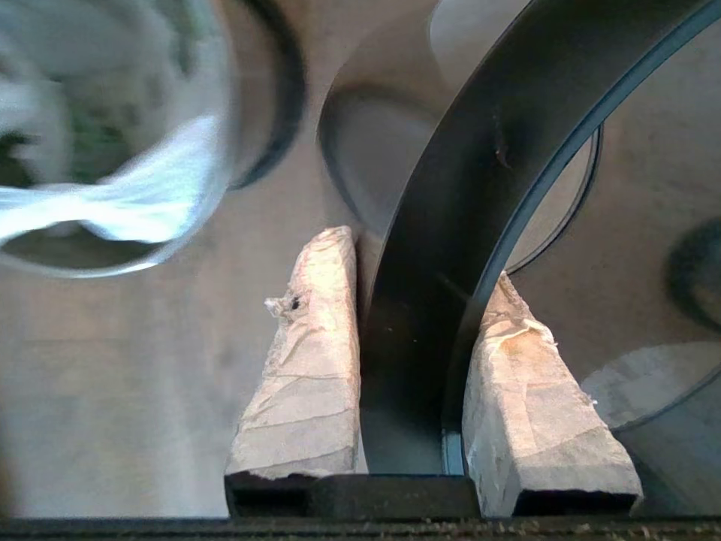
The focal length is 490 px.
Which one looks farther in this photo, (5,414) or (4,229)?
(5,414)

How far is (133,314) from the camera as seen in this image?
2.058ft

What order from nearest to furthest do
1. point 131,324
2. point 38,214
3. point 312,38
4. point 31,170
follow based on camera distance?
point 38,214 < point 31,170 < point 312,38 < point 131,324

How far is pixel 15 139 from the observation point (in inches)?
11.94

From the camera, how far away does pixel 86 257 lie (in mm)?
255

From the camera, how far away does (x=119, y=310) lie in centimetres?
62.3

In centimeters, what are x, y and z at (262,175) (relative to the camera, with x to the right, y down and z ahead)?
(-11.6, -11.3, 57.8)

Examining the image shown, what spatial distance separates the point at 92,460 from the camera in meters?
0.695

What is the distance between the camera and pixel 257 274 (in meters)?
0.626

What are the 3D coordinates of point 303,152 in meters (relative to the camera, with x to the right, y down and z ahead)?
(-0.067, -0.139, 0.575)

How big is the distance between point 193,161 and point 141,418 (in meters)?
0.556

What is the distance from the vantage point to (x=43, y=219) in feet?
0.752

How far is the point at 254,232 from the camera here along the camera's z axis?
608 mm

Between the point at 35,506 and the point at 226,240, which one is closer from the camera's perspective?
the point at 226,240

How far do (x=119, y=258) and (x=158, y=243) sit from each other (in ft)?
0.072

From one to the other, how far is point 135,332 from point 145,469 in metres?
0.224

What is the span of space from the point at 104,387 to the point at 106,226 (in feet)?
1.642
